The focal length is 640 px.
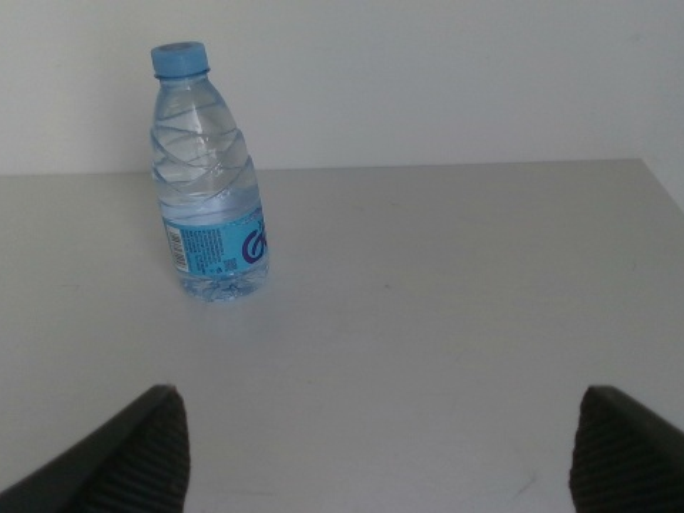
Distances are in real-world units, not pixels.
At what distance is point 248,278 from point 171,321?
58 mm

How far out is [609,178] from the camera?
59.9cm

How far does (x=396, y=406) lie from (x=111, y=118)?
0.447 metres

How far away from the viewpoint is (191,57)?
1.206 feet

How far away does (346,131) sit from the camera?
0.629 metres

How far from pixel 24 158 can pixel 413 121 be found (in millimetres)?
400

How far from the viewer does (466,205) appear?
56.1 cm

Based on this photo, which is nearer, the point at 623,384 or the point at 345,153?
the point at 623,384

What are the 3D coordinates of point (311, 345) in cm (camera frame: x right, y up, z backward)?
(-1.9, -5.5, -39.5)

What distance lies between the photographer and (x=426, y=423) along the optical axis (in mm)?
328

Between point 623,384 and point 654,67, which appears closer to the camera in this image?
point 623,384

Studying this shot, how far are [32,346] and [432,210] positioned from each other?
0.328m

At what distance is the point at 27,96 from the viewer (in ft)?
2.069

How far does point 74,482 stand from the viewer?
3.22 inches

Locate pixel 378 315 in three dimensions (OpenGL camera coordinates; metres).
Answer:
(0.024, -0.038, -0.418)

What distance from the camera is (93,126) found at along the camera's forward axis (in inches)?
25.29
